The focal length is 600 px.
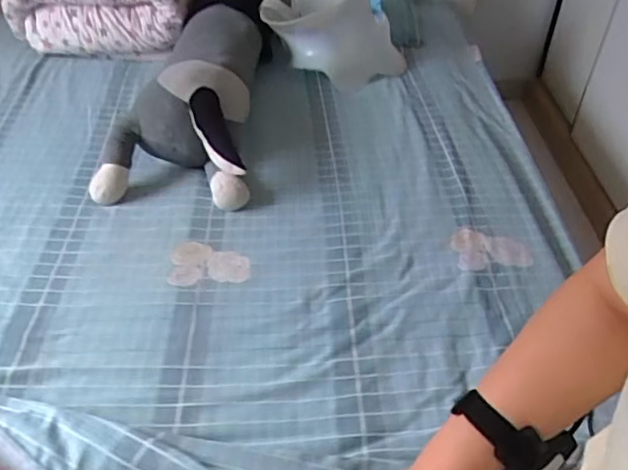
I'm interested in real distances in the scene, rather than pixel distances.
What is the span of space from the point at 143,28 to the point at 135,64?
0.373 feet

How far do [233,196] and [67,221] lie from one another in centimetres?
34.6

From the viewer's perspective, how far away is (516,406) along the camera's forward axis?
1.495 ft

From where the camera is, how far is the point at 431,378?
97.9cm

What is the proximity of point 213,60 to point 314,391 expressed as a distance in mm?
885

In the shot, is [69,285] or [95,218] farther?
[95,218]

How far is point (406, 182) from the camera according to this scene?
1.35 m

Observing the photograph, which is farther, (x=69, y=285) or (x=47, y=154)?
(x=47, y=154)

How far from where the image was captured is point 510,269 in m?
1.16

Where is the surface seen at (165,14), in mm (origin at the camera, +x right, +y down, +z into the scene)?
(-418, -624, 1681)

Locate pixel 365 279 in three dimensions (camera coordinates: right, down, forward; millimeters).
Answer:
(97, 83, 1136)

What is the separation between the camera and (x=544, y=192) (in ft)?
4.46

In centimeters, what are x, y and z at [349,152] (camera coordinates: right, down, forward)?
(8.4, -19.7, 142.7)

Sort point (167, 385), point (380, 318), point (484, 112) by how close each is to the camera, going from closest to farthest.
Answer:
1. point (167, 385)
2. point (380, 318)
3. point (484, 112)

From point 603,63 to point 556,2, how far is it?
0.45 metres

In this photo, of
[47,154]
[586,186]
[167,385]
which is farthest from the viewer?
[586,186]

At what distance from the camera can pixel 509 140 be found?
4.896 ft

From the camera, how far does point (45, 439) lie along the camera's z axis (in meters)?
0.83

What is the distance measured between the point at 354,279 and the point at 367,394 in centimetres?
24.7

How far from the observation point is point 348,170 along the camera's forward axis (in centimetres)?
136.7

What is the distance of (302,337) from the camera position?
103.6cm

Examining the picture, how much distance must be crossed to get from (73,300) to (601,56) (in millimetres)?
1625

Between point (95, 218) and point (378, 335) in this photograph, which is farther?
point (95, 218)
